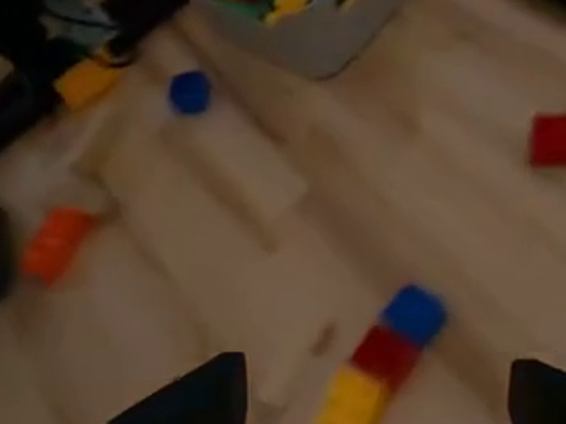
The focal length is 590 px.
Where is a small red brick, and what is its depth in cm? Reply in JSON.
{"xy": [386, 354], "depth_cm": 37.4}
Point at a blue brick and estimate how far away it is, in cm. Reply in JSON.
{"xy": [410, 316], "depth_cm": 38.1}
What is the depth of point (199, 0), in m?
0.547
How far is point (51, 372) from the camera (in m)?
0.474
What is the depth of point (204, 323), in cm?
45.1
